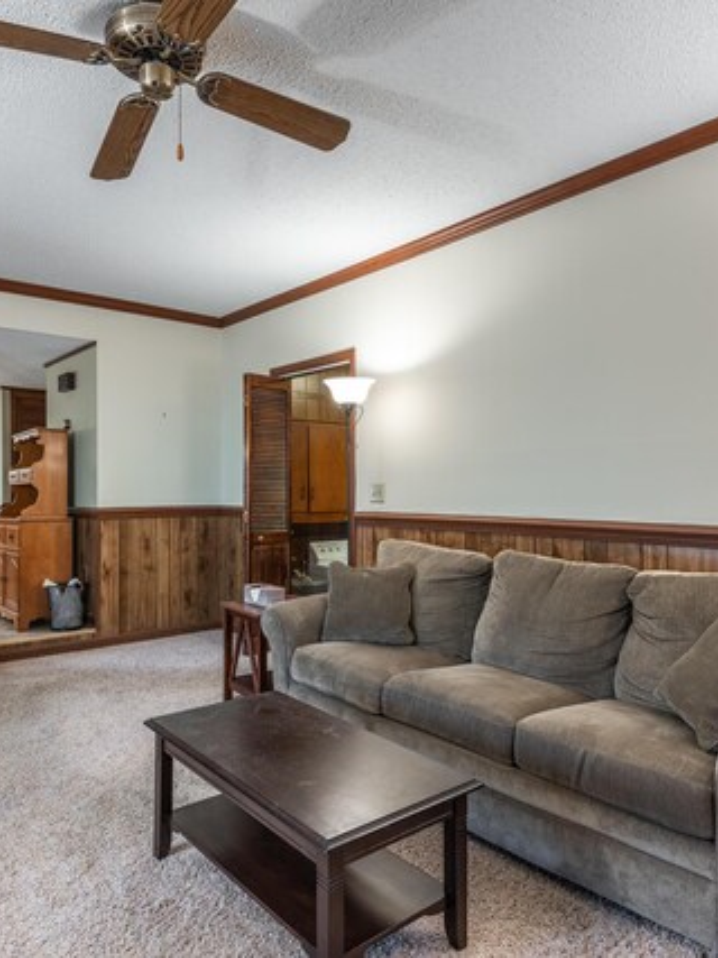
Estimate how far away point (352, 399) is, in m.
4.035
